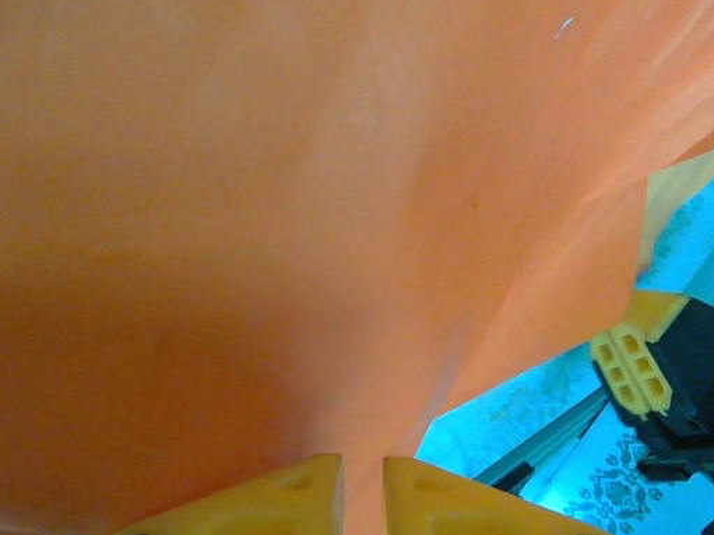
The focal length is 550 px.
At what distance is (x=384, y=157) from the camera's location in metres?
0.085

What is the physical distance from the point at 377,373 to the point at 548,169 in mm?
62

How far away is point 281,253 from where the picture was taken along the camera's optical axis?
3.16 inches

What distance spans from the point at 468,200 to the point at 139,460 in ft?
0.244

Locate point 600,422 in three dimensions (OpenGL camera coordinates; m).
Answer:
(0.293, -0.187, -0.652)

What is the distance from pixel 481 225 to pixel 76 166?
0.272 ft

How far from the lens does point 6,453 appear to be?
0.067 m

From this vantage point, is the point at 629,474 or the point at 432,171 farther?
the point at 629,474

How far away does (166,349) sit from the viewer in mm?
75

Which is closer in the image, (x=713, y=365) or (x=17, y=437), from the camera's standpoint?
(x=17, y=437)

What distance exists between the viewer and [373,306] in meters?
0.102

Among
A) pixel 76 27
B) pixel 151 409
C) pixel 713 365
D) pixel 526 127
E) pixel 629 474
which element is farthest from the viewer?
pixel 629 474

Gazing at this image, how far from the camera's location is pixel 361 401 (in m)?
0.114

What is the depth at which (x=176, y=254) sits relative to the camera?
6.9 centimetres

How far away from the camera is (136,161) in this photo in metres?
0.062

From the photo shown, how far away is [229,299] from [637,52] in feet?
0.346

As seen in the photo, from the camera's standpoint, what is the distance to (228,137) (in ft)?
0.220

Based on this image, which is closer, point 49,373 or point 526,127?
point 49,373

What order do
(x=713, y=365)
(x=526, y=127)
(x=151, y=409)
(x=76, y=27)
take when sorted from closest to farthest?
1. (x=76, y=27)
2. (x=151, y=409)
3. (x=526, y=127)
4. (x=713, y=365)

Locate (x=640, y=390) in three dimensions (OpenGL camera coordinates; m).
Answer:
(0.142, -0.061, -0.270)

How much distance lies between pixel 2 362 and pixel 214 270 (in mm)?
27

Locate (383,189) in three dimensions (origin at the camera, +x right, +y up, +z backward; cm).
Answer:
(0.4, 1.2, -8.9)

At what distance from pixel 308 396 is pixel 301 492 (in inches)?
1.00
